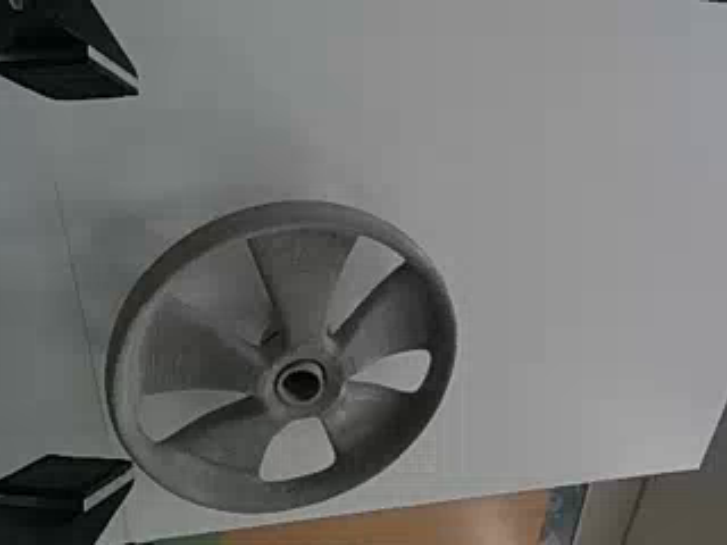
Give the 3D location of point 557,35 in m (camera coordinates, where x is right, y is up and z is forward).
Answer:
(0.170, 0.207, 0.424)

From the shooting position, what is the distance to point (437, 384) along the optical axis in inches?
18.21

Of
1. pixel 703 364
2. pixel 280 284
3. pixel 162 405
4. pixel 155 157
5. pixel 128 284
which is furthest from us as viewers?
pixel 703 364

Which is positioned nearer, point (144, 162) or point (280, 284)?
point (280, 284)

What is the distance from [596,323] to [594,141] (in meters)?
0.213

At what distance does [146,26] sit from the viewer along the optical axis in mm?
372

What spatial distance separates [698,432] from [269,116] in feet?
2.335

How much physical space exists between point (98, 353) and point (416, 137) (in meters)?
0.365

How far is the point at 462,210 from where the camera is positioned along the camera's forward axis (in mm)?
478

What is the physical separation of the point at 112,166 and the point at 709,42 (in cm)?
54.9

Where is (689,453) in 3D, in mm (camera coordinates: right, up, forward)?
(474, -262, 697)

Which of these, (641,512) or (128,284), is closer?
(128,284)

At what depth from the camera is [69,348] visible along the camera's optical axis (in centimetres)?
47.0

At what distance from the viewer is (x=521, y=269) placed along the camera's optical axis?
1.694 ft

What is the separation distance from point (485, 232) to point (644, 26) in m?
0.230

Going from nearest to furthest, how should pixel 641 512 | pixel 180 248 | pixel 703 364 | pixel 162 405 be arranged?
1. pixel 180 248
2. pixel 162 405
3. pixel 703 364
4. pixel 641 512

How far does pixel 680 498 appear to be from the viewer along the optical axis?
6.659ft

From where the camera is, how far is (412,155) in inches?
17.60

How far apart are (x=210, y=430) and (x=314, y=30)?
34.0cm

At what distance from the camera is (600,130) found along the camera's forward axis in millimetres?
467

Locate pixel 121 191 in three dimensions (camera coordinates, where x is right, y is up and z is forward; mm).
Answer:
(-206, 69, 420)

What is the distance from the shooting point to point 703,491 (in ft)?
6.335

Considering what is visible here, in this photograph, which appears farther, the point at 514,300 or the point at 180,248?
the point at 514,300
